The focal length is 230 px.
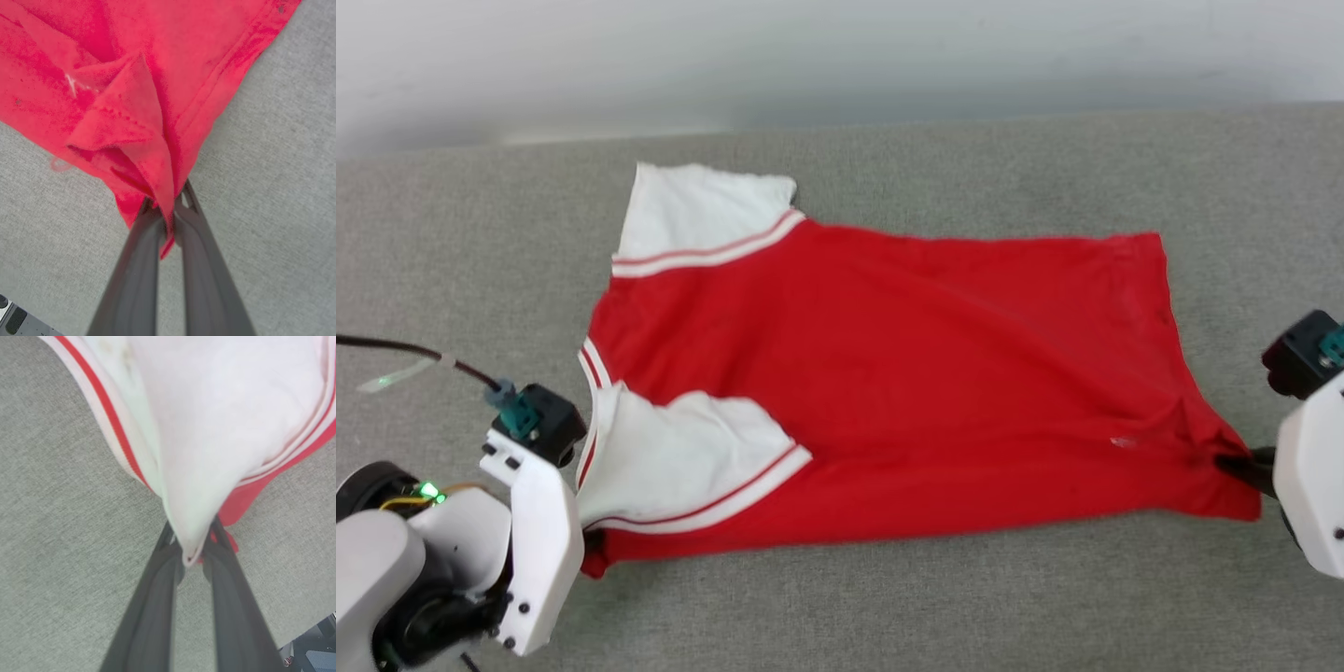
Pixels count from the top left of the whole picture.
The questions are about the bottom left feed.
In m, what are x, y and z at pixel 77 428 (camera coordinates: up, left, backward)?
(0.042, 0.050, -0.134)

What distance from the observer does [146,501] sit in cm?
13.9

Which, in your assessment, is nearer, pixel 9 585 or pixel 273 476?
pixel 273 476

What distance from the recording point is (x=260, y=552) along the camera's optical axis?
14.4 cm

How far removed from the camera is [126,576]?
0.489 feet

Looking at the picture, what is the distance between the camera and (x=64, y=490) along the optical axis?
141 mm

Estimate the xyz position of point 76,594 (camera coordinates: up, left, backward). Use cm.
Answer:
(-5.6, 5.6, -15.3)

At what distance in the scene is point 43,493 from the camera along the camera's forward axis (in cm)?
14.2

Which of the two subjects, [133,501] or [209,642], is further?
[209,642]

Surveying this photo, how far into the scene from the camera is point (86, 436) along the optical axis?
0.135m

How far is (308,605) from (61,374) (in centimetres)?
21.7

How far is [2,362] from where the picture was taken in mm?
134

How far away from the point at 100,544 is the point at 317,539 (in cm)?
14.1

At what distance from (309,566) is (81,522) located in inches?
5.94

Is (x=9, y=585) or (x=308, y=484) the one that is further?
(x=9, y=585)

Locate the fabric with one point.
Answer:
(206, 457)

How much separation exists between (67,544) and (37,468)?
0.154 ft

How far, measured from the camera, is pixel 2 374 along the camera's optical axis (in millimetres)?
134
